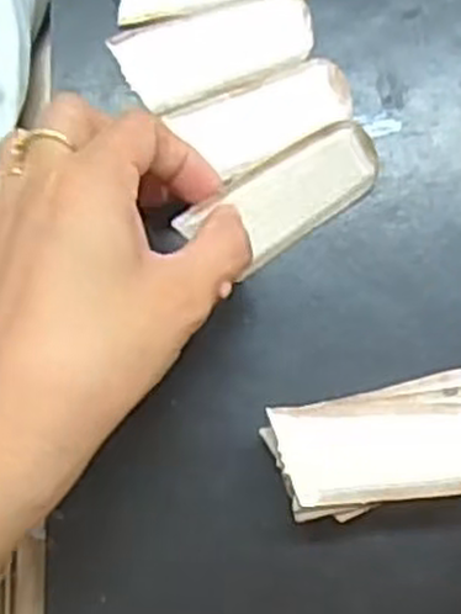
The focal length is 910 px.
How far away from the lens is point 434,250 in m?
0.34

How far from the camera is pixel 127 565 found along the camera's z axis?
0.33 m

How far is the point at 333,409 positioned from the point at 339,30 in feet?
0.47

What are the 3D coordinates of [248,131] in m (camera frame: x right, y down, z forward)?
(0.006, -0.063, 0.348)

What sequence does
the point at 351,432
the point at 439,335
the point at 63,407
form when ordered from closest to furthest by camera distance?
the point at 63,407, the point at 351,432, the point at 439,335

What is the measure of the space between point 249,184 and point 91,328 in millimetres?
93

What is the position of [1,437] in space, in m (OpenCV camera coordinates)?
(-0.065, 0.037, 0.253)

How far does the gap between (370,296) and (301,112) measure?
0.234 ft

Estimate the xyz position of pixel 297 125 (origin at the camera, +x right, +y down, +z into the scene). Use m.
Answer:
(0.024, -0.065, 0.346)

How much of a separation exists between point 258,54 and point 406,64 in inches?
2.11

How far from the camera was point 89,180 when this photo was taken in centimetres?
27.6

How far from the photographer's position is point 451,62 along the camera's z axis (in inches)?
13.78

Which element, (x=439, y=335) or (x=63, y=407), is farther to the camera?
(x=439, y=335)

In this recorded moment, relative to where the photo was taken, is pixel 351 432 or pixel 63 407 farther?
pixel 351 432

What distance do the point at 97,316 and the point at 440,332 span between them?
13.4 cm

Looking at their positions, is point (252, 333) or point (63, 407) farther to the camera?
point (252, 333)

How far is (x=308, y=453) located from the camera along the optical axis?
297 millimetres

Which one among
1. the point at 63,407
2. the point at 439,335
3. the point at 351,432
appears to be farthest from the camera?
the point at 439,335

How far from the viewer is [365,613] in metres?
0.32

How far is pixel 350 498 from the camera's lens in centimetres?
29.7

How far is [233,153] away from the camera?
1.135 feet

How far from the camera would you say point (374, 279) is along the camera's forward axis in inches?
13.37

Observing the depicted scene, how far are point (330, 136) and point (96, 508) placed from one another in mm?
158
